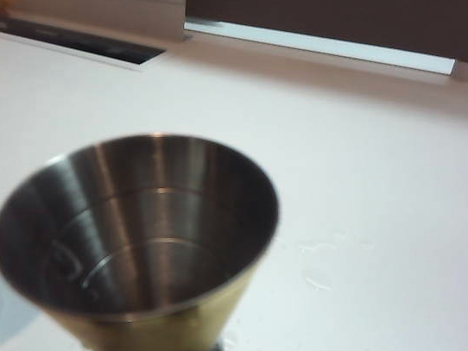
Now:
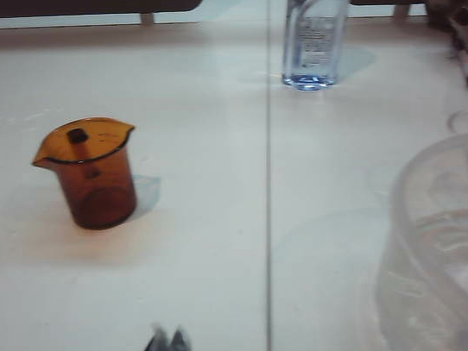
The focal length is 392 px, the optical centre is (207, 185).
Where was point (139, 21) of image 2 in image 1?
[451, 70]
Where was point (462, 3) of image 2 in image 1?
out of view
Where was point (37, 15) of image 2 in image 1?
[299, 32]
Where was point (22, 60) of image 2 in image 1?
[275, 102]
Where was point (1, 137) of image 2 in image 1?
[261, 288]
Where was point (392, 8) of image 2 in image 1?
out of view
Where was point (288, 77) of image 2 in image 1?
out of view
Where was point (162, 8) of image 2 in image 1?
out of view
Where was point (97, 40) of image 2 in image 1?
[388, 91]
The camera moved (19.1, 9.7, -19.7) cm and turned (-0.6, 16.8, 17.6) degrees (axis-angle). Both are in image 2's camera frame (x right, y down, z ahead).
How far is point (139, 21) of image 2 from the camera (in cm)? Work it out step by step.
In image 1: (451, 70)
Lens distortion: small
Corrected for the turn = (451, 70) rotated by (0.6, -16.8, -17.6) degrees = (275, 34)
Parallax in x = 275 - 139 = 136 px
Pixels from centre = 275 - 207 = 68 px
Depth = (focal length * move right - pixels from centre * move ahead) / parallax = (392 * 19.1 - 68 * (-19.7)) / 136 = (7487.2 - (-1339.6)) / 136 = 8826.8 / 136 = 64.9 cm
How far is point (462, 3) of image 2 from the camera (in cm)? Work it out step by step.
In image 1: out of view, so can't triangulate
Depth by eye ~ 48.2 cm
